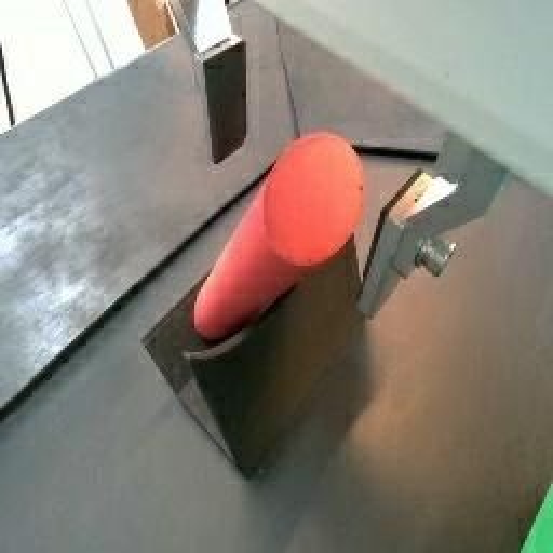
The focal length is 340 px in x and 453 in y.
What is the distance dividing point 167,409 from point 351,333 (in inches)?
5.40

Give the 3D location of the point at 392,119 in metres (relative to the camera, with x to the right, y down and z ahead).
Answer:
(0.134, -0.132, 0.371)

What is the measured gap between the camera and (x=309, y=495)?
0.174 meters

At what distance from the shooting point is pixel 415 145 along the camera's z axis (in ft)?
1.139

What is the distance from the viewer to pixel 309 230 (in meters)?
0.127

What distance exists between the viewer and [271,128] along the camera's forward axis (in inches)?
18.60

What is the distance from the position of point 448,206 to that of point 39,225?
386mm

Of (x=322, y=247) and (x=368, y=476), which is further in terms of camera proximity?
(x=368, y=476)

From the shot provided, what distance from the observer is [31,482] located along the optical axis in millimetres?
241

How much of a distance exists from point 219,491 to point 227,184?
297mm

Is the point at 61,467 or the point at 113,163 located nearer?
the point at 61,467

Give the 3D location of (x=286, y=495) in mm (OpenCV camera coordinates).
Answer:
(9, 86, 178)

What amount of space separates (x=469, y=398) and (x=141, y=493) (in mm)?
194

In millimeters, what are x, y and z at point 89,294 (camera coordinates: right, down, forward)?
(-184, 12, 343)

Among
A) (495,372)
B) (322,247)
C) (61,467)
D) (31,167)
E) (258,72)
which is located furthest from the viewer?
(258,72)

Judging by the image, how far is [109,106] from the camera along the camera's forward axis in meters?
0.411

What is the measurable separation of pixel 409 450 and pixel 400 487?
0.052 feet

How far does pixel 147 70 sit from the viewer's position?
44.1 cm

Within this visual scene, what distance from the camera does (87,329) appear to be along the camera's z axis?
335mm

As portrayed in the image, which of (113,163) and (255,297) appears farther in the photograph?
(113,163)

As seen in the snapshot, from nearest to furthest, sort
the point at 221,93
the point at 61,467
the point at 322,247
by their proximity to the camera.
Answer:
the point at 322,247 → the point at 221,93 → the point at 61,467

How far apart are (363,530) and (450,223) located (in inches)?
4.55

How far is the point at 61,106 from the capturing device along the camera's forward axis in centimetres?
39.5
